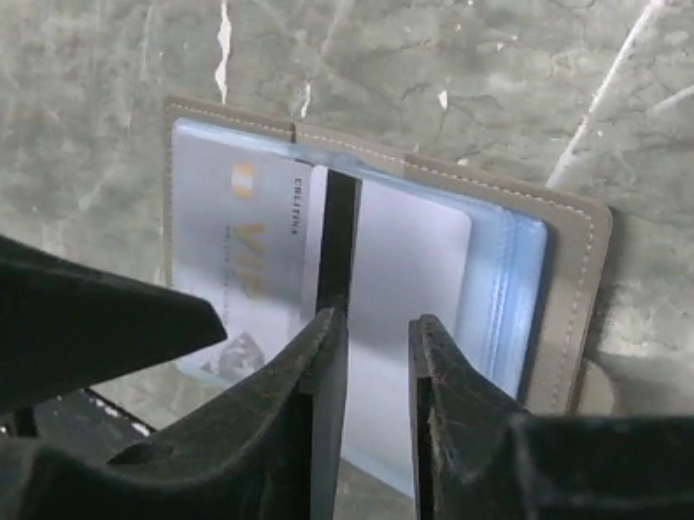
Q1. Say how much deeper the spot at pixel (32, 319) sits than the spot at pixel (295, 433).
A1. approximately 4.0 inches

Q2. Say how much deeper the spot at pixel (34, 48) sits than the spot at pixel (580, 295).
A2. approximately 4.9 inches

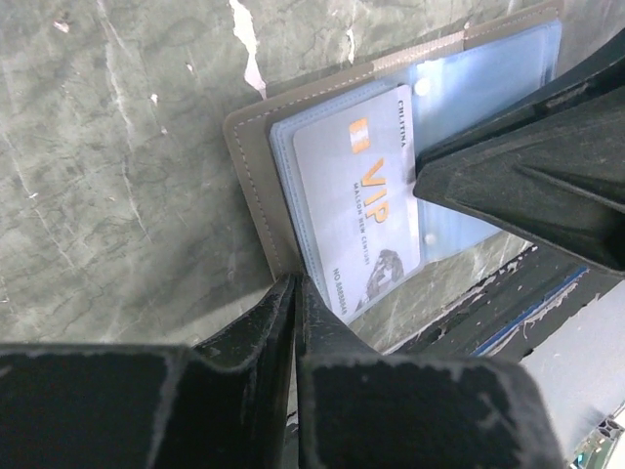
Q3. Say how much deeper the spot at pixel (594, 401) sits than the spot at pixel (208, 103).
A3. approximately 15.3 inches

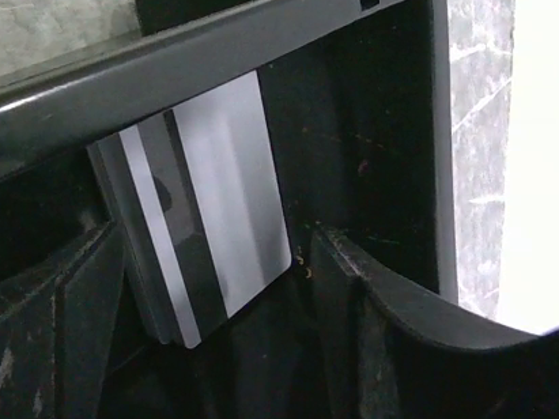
Q4. Say how much deeper the spot at pixel (524, 286) sits than the spot at pixel (352, 154).
A4. approximately 12.2 inches

